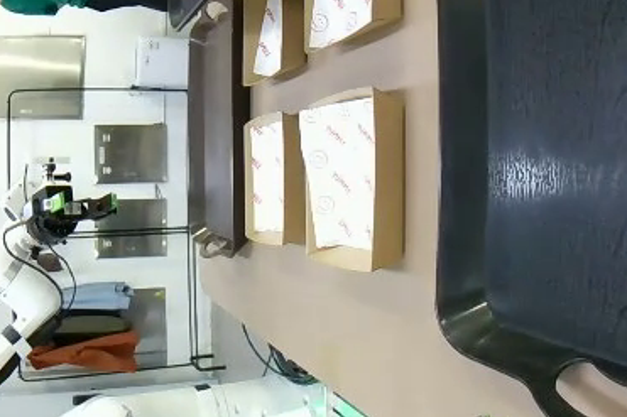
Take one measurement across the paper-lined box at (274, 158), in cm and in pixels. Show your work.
Real size ≈ 14.5 cm
Edge pixels: (273, 113), (276, 243)
Size in the image = √((276 − 273)² + (243 − 113)²) = 130 px
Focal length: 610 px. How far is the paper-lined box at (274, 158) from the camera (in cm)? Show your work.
Distance = focal length × real size / size in the image = 610 × 14.5 / 130 = 68.0 cm
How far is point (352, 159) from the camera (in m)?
0.496
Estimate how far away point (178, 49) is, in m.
3.924
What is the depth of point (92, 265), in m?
4.004
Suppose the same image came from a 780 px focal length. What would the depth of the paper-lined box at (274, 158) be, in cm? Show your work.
Distance = focal length × real size / size in the image = 780 × 14.5 / 130 = 87.0 cm
